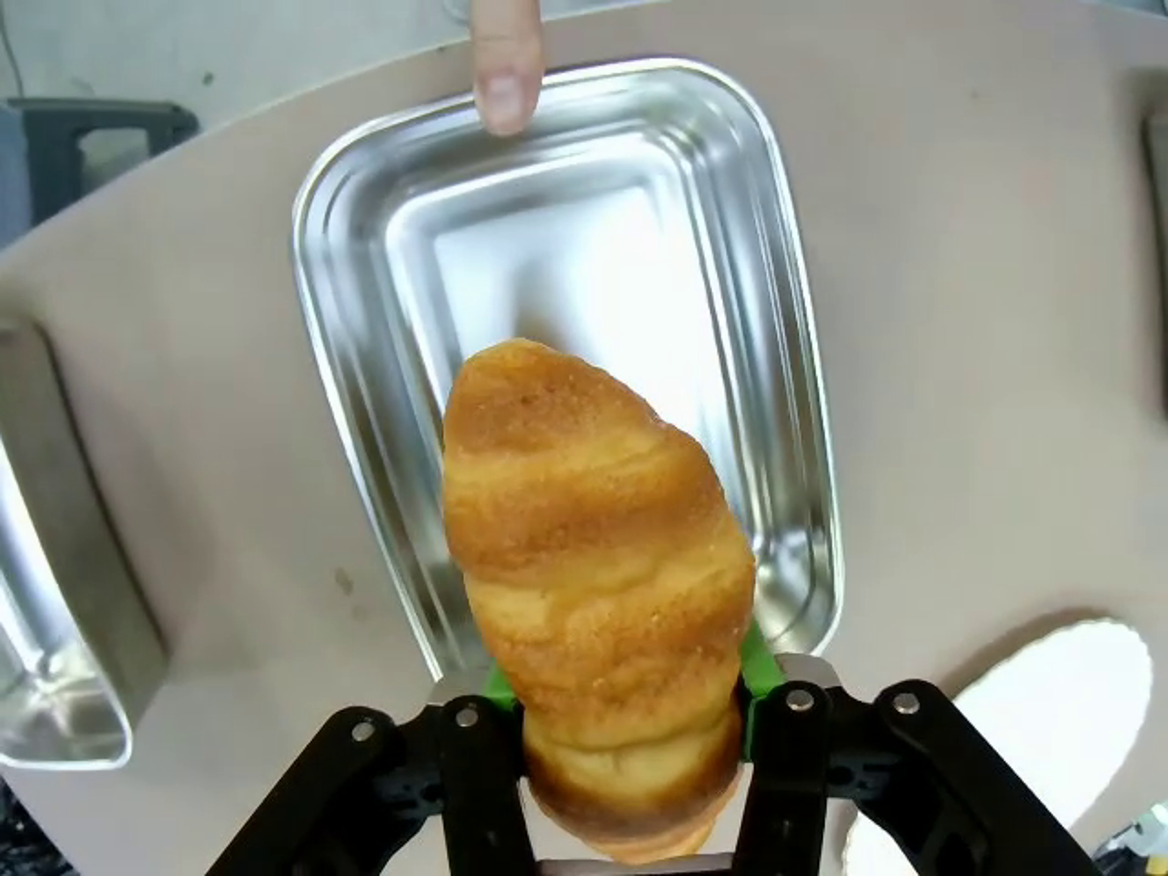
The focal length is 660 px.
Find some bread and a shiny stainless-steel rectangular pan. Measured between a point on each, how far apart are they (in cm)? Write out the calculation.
Bread: pixel (603, 552), depth ≈ 10.1 cm
Shiny stainless-steel rectangular pan: pixel (623, 236), depth ≈ 20.7 cm
Difference in the image plane ≈ 8.5 cm
Depth difference = 20.7 − 10.1 = 10.6 cm
Total distance = √(difference in the image plane² + depth difference²) = √(8.5² + 10.6²) = 13.6 cm
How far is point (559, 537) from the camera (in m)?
0.101
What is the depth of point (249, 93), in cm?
96.7
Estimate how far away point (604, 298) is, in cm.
21.3
